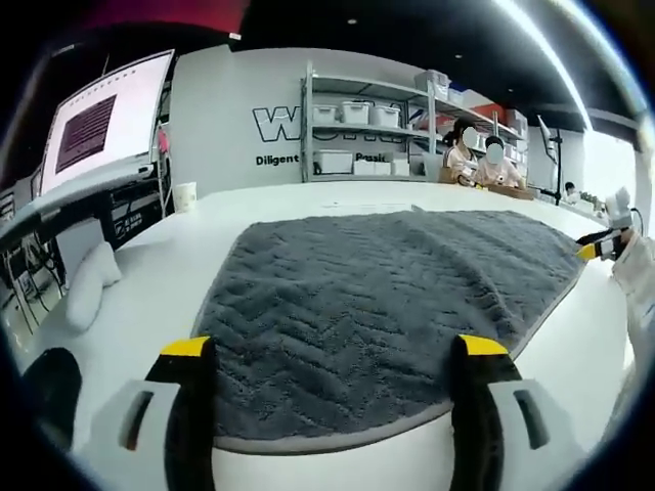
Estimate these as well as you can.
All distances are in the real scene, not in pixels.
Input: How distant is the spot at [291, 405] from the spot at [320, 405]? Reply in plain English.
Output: The actual distance between the spot at [320, 405] and the spot at [291, 405] is close to 1.3 centimetres.
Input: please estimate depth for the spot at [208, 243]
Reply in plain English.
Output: The z-distance from the camera to the spot at [208, 243] is 28.0 centimetres.
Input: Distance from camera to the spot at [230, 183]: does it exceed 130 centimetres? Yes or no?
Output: yes
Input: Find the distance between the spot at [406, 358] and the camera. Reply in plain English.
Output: The camera is separated from the spot at [406, 358] by 10.1 centimetres.
